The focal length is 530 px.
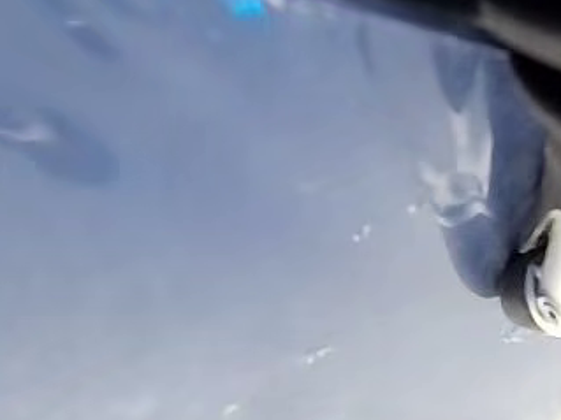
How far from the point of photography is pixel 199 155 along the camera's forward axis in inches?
3.43

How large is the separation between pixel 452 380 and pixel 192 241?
85 millimetres

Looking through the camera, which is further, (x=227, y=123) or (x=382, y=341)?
(x=382, y=341)

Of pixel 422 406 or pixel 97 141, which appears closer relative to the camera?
pixel 97 141

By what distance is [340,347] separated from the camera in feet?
0.394

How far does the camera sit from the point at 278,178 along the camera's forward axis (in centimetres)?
9.3

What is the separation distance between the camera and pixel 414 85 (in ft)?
0.297

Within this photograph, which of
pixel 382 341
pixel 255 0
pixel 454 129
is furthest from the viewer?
pixel 382 341

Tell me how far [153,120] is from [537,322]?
0.092m

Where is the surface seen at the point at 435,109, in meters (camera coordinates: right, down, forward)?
(0.028, -0.018, 0.094)

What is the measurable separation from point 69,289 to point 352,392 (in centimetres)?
6.9

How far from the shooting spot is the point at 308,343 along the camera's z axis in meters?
0.116

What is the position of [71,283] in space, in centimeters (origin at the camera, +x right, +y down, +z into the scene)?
(-3.3, 1.2, 9.3)

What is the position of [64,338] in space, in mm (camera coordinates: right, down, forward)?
(-36, 22, 98)

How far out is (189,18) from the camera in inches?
3.00

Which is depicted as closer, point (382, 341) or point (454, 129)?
point (454, 129)

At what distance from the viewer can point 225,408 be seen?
0.117 m

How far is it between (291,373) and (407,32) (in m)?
0.075

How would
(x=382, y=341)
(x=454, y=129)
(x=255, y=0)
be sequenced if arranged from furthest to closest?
(x=382, y=341)
(x=454, y=129)
(x=255, y=0)

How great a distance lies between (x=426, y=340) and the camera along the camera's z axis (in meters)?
0.128

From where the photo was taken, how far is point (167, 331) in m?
0.104

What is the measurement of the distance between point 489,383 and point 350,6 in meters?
0.113
